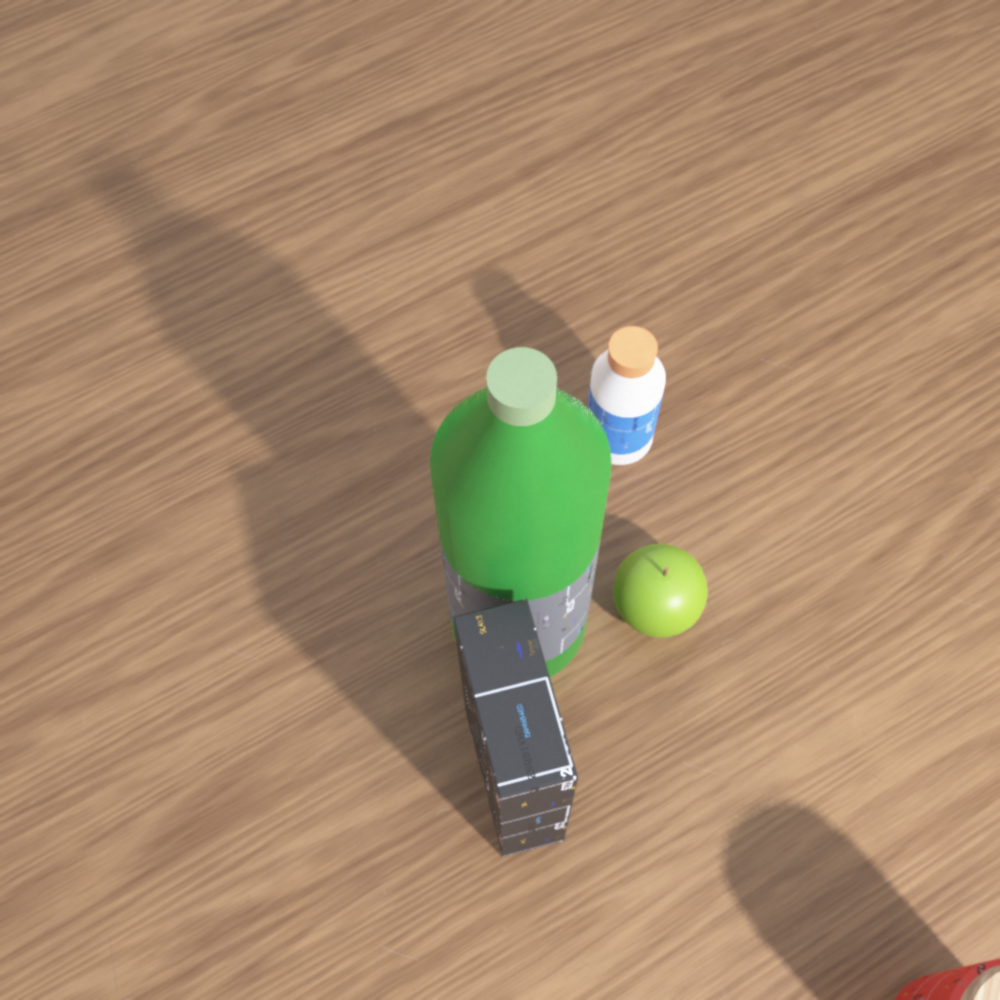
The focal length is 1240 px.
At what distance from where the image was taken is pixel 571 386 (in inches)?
34.72

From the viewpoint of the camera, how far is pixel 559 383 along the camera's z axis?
2.897 feet

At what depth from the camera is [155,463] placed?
0.859m

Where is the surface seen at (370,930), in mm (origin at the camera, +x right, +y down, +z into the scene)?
(-76, 254, 729)

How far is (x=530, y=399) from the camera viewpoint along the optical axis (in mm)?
522

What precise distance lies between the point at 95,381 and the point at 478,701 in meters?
0.440

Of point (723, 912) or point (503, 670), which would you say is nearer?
point (503, 670)

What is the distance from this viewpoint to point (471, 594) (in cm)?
66.5

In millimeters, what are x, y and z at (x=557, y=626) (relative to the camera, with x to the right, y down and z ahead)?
(33, 72, 703)

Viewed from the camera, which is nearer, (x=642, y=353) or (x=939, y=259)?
(x=642, y=353)

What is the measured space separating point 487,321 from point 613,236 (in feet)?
0.398

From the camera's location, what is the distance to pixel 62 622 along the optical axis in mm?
811

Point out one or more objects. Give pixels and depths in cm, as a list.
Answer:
- box [515, 726]: 59.6 cm

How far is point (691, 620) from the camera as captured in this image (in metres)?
0.771

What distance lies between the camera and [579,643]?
2.582ft

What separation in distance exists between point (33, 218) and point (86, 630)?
13.54 inches

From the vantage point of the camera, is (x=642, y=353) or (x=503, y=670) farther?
(x=642, y=353)

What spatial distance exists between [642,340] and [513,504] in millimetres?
236
